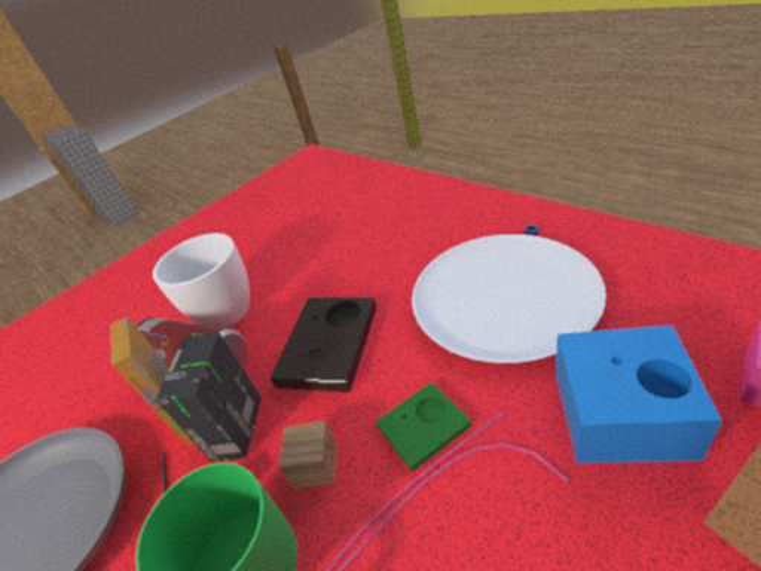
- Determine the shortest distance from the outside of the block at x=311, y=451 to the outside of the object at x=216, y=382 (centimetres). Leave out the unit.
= 5
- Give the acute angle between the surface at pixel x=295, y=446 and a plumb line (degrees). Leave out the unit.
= 90
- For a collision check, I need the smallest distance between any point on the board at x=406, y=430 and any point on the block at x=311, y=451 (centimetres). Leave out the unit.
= 4
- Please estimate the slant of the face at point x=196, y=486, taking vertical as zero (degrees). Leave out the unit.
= 1
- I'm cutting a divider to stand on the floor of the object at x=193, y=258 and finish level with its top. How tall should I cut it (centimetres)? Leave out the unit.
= 9
